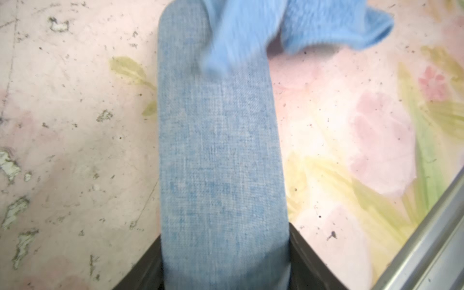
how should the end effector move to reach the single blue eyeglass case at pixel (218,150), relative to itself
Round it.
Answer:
left 0 centimetres, up 5 centimetres, forward 0 centimetres
